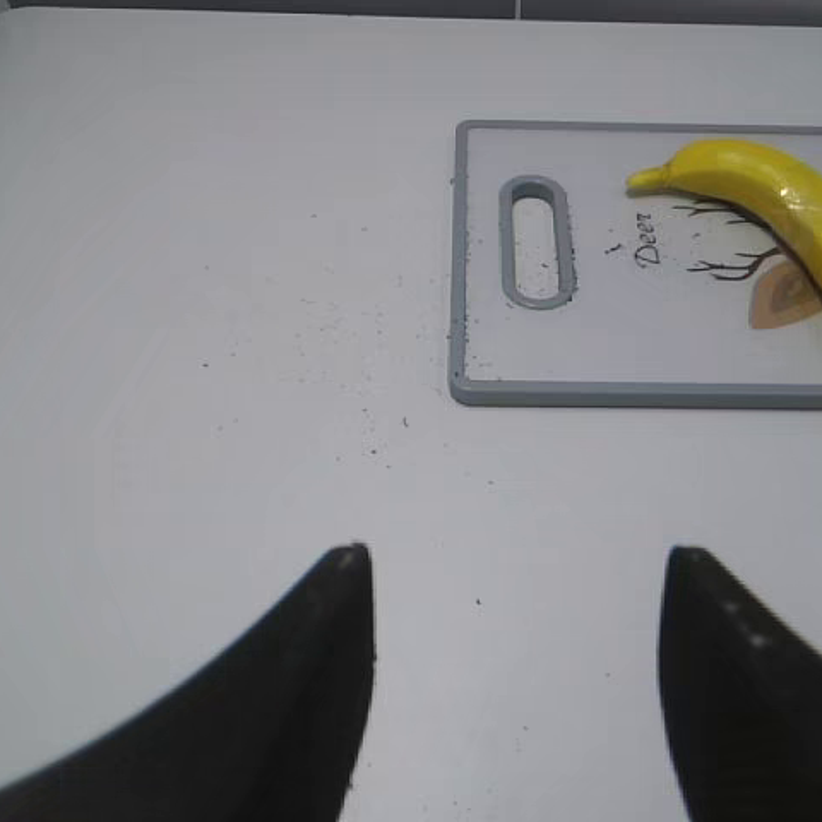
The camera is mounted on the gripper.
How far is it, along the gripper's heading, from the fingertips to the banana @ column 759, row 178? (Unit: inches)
Close to 15.1 inches.
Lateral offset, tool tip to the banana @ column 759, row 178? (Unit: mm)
It comes to 139 millimetres to the right.
